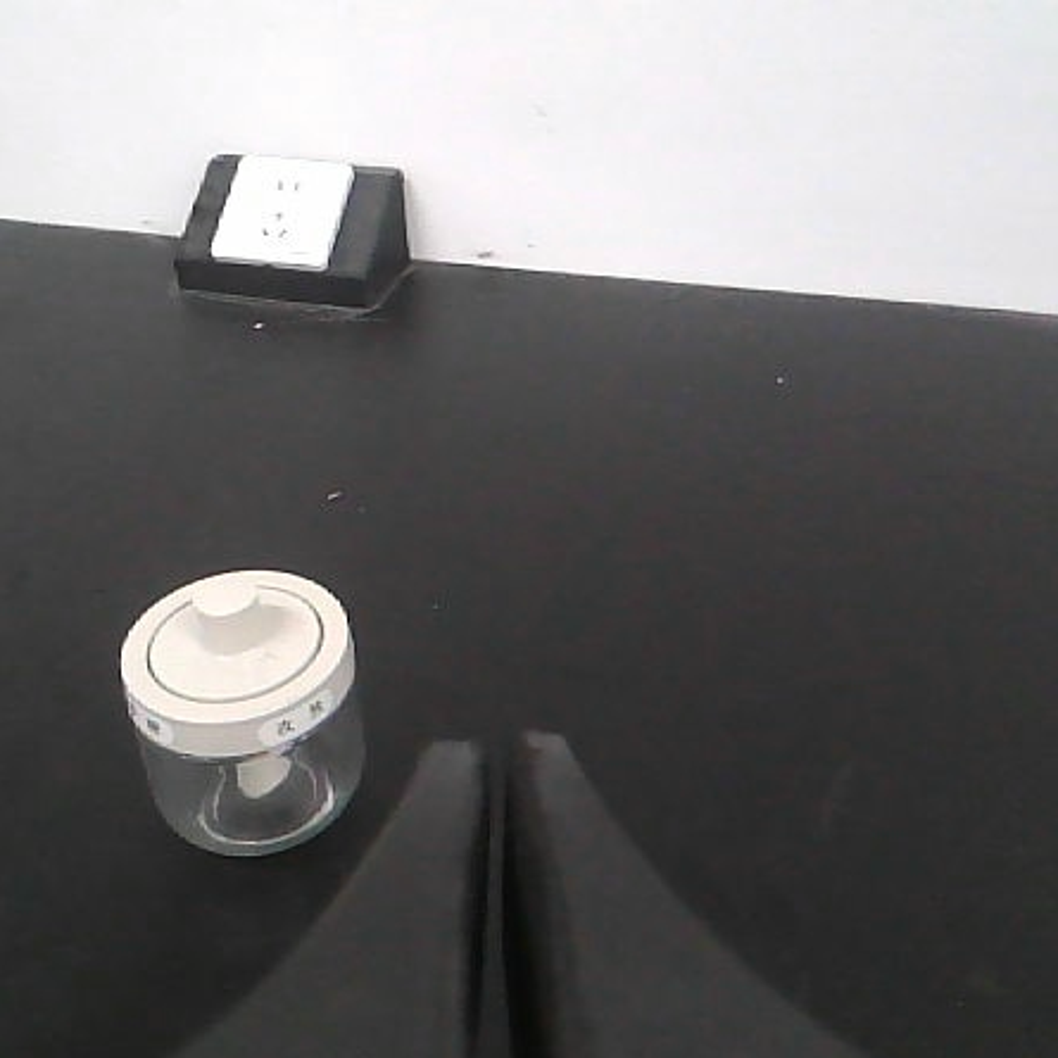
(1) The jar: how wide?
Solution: about 0.073 metres
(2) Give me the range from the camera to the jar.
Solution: about 0.398 metres
